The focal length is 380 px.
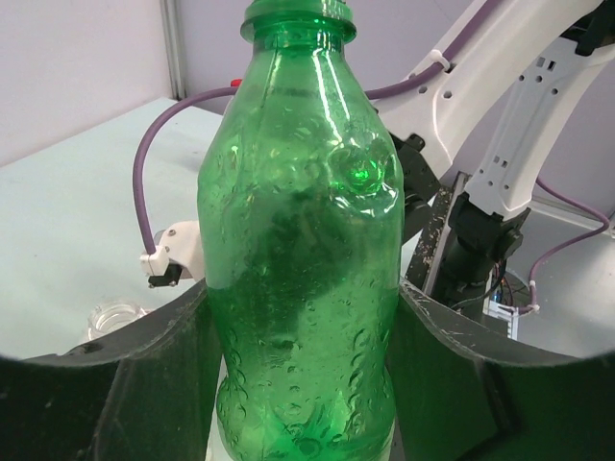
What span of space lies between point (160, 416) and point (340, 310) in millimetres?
49

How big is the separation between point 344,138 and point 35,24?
0.770m

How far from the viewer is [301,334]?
0.102m

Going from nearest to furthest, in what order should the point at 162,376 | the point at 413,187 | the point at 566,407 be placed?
the point at 566,407
the point at 162,376
the point at 413,187

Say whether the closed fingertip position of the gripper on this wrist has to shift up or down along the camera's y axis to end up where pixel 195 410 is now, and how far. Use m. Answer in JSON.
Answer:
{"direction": "down", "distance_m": 0.031}

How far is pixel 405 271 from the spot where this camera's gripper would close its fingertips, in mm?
454

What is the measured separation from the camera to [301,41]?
0.099 meters

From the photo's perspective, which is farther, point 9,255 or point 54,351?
point 9,255

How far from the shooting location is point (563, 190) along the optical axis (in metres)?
0.735

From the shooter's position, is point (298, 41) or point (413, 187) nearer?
point (298, 41)

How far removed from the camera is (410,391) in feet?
0.347

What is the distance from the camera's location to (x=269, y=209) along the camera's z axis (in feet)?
0.308

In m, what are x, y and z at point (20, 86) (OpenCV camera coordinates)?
(-0.490, -0.248, 0.628)

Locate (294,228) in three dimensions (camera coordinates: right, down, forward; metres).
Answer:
(-0.004, -0.001, 0.093)

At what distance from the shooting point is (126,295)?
478 mm

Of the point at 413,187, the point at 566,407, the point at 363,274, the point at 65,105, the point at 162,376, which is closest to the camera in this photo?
the point at 566,407

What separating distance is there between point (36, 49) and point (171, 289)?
50.0 centimetres

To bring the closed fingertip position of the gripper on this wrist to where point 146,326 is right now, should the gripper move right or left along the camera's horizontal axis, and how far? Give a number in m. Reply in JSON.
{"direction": "left", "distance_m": 0.038}

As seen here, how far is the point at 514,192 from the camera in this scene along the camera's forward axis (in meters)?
0.422

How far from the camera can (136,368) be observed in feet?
0.223

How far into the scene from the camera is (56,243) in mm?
529

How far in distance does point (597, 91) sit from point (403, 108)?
564mm

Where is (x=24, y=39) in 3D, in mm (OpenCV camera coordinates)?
(-470, -318, 612)

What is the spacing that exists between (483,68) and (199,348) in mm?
258

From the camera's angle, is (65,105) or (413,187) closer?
(413,187)

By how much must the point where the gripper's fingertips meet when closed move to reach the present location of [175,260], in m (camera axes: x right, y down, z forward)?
(-0.111, 0.005, 0.163)

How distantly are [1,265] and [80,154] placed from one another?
0.285 m
